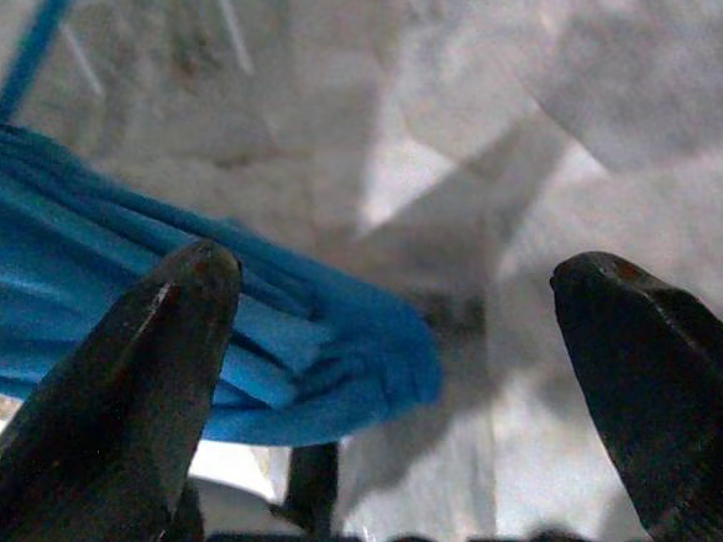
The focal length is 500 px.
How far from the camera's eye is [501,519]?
58.2 cm

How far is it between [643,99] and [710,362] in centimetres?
75.6

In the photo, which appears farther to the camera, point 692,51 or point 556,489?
point 692,51

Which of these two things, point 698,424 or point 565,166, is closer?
point 698,424

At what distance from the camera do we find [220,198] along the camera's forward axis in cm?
88.8

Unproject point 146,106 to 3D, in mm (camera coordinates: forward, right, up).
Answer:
(1037, -453, 346)

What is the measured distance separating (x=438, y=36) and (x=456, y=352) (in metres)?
0.543

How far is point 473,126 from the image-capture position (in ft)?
2.505

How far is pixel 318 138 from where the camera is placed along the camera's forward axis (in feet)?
2.821

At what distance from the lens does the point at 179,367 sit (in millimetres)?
75

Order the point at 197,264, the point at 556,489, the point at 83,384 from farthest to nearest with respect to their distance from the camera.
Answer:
the point at 556,489 > the point at 197,264 > the point at 83,384

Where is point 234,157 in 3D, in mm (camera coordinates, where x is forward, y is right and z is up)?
(907, -233, 207)

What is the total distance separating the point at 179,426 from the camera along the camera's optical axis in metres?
0.076

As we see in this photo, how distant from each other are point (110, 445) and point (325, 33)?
0.994m

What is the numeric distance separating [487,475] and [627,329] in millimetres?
580

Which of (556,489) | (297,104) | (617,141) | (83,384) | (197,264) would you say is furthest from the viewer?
(297,104)

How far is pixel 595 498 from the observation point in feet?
1.841

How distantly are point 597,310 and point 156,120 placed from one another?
1.079 metres

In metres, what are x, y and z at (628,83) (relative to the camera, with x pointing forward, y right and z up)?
(0.704, 0.379, 0.267)

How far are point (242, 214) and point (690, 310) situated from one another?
832 mm

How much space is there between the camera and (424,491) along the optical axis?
24.19 inches

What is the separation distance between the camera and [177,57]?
1061mm

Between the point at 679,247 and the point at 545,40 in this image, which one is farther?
the point at 545,40
